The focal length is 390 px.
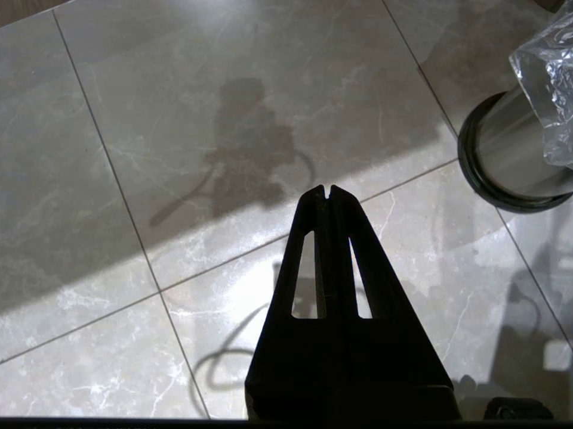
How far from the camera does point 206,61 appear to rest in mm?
776

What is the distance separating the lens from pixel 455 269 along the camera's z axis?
2.249ft

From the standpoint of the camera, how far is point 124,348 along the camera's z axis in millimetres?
671

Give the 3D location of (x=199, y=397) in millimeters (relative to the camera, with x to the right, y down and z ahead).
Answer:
(-147, 308, 651)

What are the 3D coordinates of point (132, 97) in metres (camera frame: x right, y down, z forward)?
(-0.297, -0.226, 0.761)

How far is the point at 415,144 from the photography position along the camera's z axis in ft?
2.407

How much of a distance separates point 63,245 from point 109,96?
29.7 cm

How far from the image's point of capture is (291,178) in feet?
2.379

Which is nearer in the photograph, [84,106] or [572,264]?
[572,264]

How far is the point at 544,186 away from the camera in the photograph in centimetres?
60.9

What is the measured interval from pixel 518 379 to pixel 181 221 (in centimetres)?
64.6

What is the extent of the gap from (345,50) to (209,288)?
530 mm

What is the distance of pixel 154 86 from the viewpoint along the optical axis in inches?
30.15

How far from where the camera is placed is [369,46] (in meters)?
0.777

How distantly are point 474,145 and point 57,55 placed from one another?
0.822 m

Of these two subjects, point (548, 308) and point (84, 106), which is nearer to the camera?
point (548, 308)

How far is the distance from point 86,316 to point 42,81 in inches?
18.34

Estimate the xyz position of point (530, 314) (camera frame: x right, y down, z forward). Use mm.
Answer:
(426, 175, 667)

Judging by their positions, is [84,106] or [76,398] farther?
[84,106]

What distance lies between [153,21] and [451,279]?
76.4 centimetres

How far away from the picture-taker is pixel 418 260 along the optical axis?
69.0 cm
